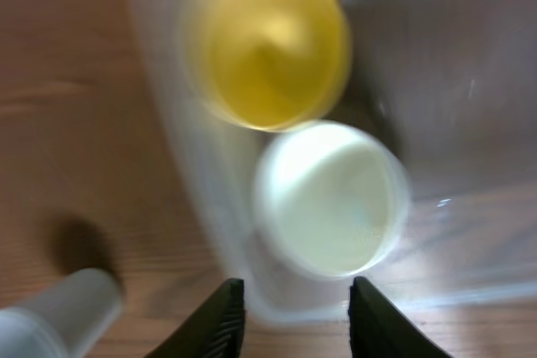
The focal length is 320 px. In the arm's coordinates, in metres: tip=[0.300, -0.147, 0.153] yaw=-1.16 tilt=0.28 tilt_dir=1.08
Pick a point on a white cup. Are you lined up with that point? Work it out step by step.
White cup: at (333, 190)
Going straight down, the gripper lands at: (313, 209)
Offset right in the image ≈ 0.010 m
Offset up in the image ≈ 0.011 m
Image right, in the arm's axes = (cos(yaw), sin(yaw)) = (cos(-1.16), sin(-1.16)) = (0.399, -0.917)
Image up, in the arm's axes = (-sin(yaw), cos(yaw)) = (0.917, 0.399)
Move = offset right × image right + offset up × image up = 0.010 × (0.399, -0.917) + 0.011 × (0.917, 0.399) = (0.014, -0.005) m
Target = tip + move = (0.300, -0.147) + (0.014, -0.005) = (0.314, -0.152) m
Length of the move = √(0.014² + (-0.005)²) = 0.015 m
Lined up (within 0.02 m)? 0.015 < 0.02, so yes
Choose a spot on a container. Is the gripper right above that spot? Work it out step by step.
Container: at (495, 140)
Going straight down, the gripper lands at: (313, 209)
Offset right in the image ≈ 0.119 m
Offset up in the image ≈ 0.031 m
Image right, in the arm's axes = (cos(yaw), sin(yaw)) = (cos(-1.16), sin(-1.16)) = (0.399, -0.917)
Image up, in the arm's axes = (-sin(yaw), cos(yaw)) = (0.917, 0.399)
Move = offset right × image right + offset up × image up = 0.119 × (0.399, -0.917) + 0.031 × (0.917, 0.399) = (0.076, -0.097) m
Target = tip + move = (0.300, -0.147) + (0.076, -0.097) = (0.376, -0.244) m
Length of the move = √(0.076² + (-0.097)²) = 0.123 m
Lined up (within 0.02 m)? 0.123 ≥ 0.02, so no
